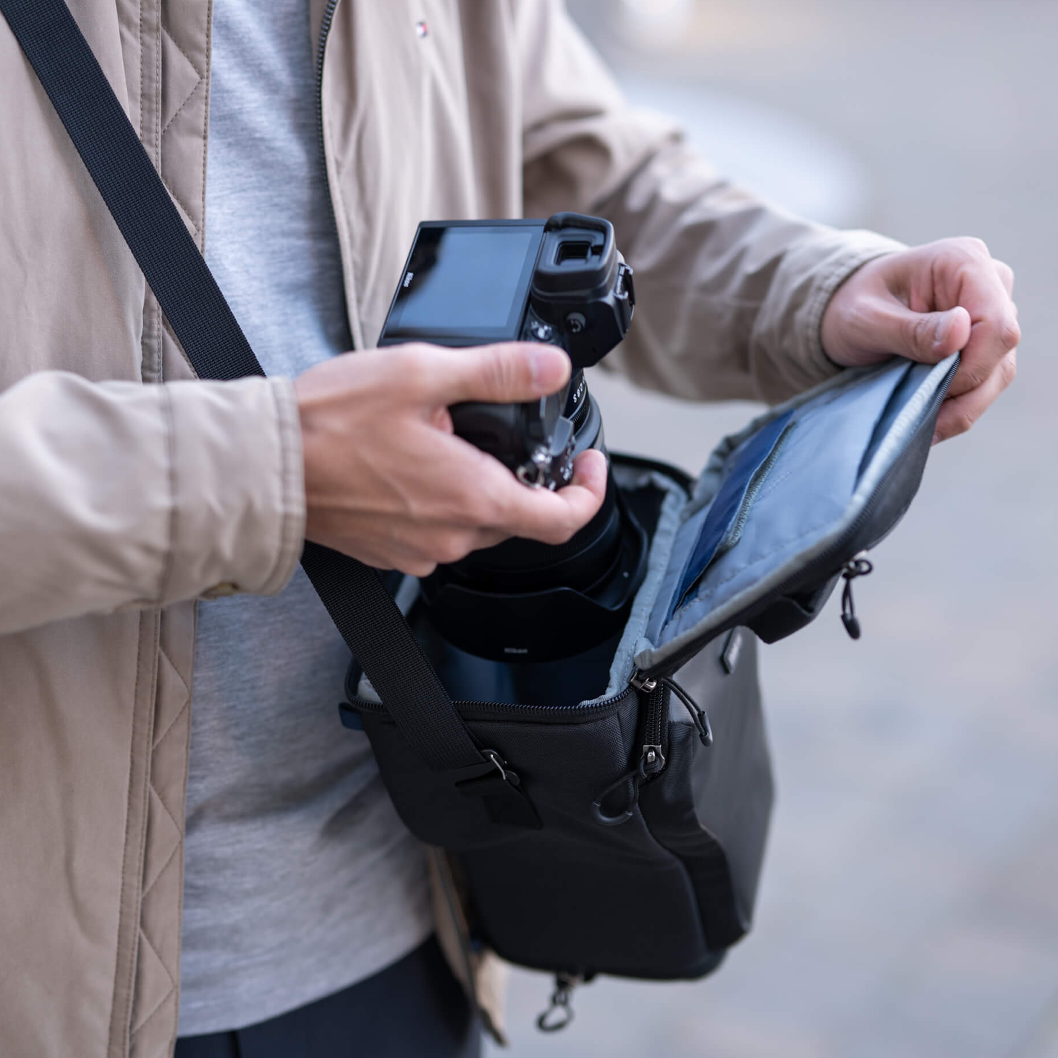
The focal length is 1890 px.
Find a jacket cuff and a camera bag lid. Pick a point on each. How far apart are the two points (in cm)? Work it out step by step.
Jacket cuff: pixel (234, 487), depth ≈ 89.1 cm
Camera bag lid: pixel (792, 508), depth ≈ 93.3 cm
Offset in the image plane ≈ 27.1 cm
Depth offset = 93.3 − 89.1 = 4.2 cm
Total distance = √(offset in the image plane² + depth offset²) = √(27.1² + 4.2²) = 27.4 cm
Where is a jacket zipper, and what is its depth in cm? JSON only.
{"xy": [327, 30], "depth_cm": 106.6}
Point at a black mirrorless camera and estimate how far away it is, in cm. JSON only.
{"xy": [532, 442], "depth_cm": 92.7}
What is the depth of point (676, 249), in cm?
125.6
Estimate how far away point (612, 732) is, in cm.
96.5
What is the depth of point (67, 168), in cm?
97.4
